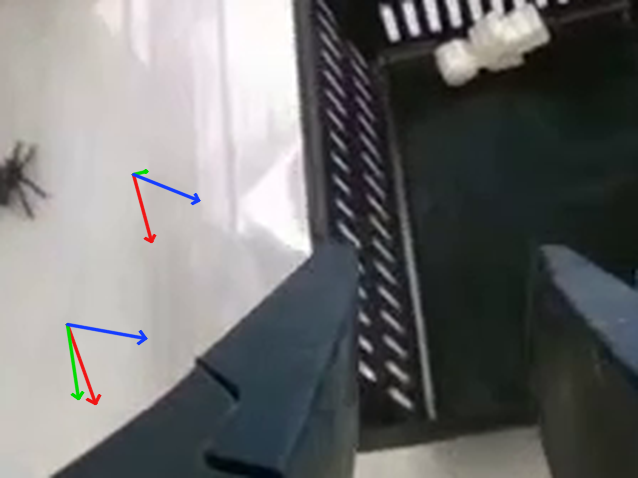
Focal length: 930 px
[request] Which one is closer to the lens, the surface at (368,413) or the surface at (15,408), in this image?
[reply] the surface at (368,413)
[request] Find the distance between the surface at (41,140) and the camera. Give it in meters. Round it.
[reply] Maybe 0.33m.
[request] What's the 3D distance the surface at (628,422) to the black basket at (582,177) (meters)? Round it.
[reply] I'd say 0.19m.
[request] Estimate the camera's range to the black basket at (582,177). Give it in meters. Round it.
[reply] 0.26m.
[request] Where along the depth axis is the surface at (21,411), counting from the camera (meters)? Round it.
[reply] 0.28m from the camera.
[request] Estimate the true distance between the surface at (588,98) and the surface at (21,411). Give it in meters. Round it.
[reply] Estimated: 0.19m.
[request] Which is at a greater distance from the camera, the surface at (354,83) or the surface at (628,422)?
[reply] The more distant is the surface at (354,83).
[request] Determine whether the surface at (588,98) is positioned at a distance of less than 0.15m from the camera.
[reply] no
